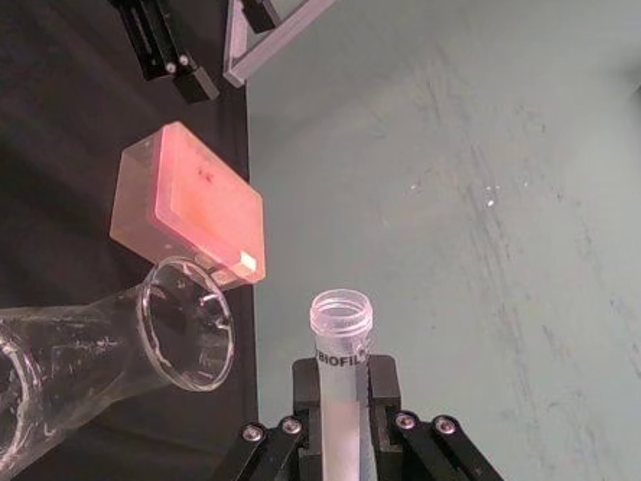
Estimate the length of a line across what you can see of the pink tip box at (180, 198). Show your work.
True span ≈ 11.8 cm
Edge pixels: (119, 174), (261, 229)
Apparent span = √((261 - 119)² + (229 - 174)²) = 152 px
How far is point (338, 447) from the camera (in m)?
0.152
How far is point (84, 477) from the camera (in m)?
0.302
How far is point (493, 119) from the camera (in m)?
0.913
